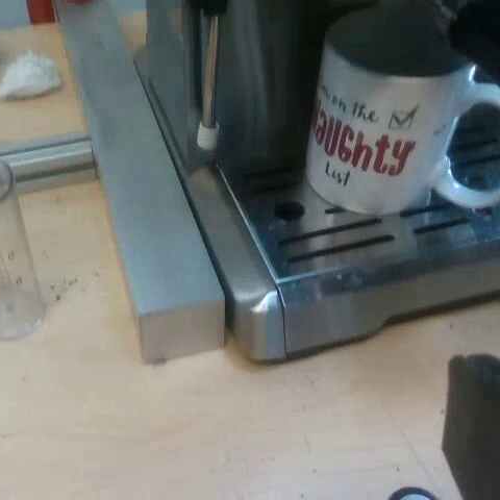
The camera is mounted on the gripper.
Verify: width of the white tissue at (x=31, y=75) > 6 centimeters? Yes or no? No.
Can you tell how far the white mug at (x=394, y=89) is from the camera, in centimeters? It's about 31.5 centimeters away.
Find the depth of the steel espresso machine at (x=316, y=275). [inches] 13.8 inches from the camera.
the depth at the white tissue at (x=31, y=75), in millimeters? Estimated at 563 millimeters.
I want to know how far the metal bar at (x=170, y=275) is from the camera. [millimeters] 365 millimeters or so.
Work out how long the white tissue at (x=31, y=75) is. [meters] Probably 0.052 meters.
